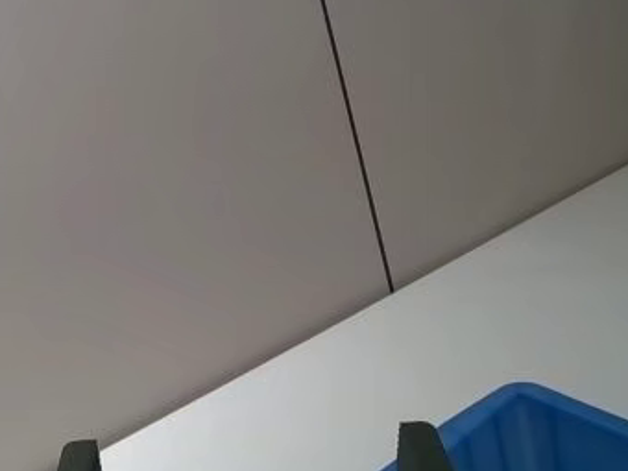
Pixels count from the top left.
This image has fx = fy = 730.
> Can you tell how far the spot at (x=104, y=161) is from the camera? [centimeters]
The depth is 50.1 cm.
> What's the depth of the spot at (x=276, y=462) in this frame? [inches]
Roughly 18.9 in from the viewpoint.
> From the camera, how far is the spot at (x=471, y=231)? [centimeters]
It's roughly 72.4 cm from the lens.
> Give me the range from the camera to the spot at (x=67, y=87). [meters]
I'd say 0.478 m.
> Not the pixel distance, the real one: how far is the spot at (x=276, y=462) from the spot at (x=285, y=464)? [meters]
Just about 0.007 m.
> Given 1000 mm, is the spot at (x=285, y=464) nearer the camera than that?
Yes
